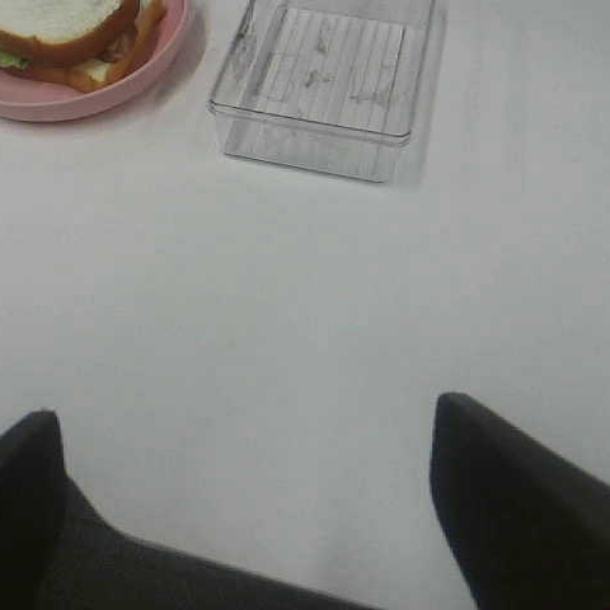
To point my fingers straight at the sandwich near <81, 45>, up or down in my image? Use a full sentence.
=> Going by the hand-eye camera, the hand must shift toward the sandwich near <81, 45> up.
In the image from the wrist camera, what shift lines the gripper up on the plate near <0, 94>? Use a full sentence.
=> The planar move that aligns the end effector with the plate near <0, 94> is 16.8 cm left and 3.2 cm up.
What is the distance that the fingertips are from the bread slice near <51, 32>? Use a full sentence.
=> The bread slice near <51, 32> lies roughly 40.6 cm from the fingertips.
